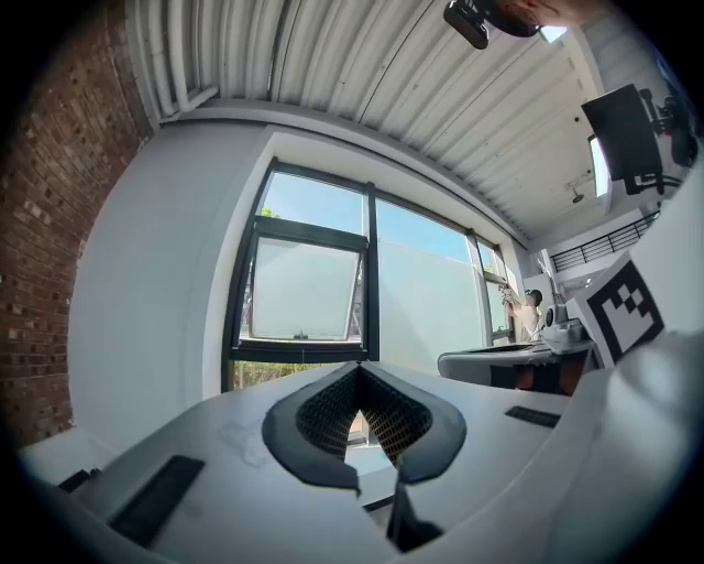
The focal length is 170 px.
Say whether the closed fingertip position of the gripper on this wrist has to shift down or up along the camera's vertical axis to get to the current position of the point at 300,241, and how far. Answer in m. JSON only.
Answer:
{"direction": "up", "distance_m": 0.339}

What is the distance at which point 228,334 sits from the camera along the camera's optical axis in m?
0.788

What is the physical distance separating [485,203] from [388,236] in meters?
1.607

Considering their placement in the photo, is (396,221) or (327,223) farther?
(396,221)

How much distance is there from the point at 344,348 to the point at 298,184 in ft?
4.727

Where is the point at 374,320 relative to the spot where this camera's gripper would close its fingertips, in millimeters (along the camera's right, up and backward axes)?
(129, -225, -1039)

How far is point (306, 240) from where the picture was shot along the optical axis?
1164mm

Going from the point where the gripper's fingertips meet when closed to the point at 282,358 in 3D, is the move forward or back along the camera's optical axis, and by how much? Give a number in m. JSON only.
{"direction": "forward", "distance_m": 0.790}

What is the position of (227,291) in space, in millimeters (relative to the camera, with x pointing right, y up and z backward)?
(-738, -62, -822)

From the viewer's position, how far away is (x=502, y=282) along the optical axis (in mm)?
2151

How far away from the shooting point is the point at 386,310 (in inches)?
52.50

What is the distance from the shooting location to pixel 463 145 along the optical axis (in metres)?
1.256

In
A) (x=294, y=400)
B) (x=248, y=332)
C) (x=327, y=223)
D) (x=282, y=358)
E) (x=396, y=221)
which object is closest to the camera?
(x=294, y=400)

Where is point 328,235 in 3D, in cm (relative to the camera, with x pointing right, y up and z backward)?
(-19.9, 33.8, -120.5)

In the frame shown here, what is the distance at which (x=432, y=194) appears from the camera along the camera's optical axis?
1.615 metres

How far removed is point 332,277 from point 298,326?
1.620 feet

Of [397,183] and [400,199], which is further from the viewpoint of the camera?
[400,199]

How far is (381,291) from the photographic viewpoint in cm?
135.5

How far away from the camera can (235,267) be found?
0.890 metres

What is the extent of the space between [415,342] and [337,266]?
946mm

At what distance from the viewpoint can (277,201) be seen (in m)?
1.251

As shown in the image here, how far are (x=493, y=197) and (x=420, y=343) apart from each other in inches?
89.66

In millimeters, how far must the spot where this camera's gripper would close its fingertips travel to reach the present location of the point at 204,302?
822

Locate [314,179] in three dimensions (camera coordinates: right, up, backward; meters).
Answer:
(-0.386, 0.955, -1.401)

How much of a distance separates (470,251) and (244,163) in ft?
8.803

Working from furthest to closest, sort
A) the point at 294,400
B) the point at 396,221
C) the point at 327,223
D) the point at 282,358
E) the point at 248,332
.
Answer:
the point at 396,221
the point at 327,223
the point at 248,332
the point at 282,358
the point at 294,400

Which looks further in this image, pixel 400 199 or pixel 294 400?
pixel 400 199
